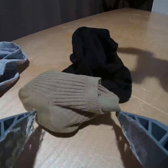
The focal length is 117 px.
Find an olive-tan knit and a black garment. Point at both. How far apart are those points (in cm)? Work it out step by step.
Olive-tan knit: pixel (66, 99), depth: about 11.3 cm
Black garment: pixel (99, 60), depth: about 15.7 cm
Offset in the image plane: about 6.0 cm
Depth offset = 15.7 - 11.3 = 4.4 cm
Straight-line distance = sqrt(offset in the image plane^2 + depth offset^2) = sqrt(6.0^2 + 4.4^2) = 7.4 cm
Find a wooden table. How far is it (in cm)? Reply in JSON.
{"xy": [159, 41], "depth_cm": 33.5}
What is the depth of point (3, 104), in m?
0.16
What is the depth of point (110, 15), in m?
0.59
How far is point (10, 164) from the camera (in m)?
0.07
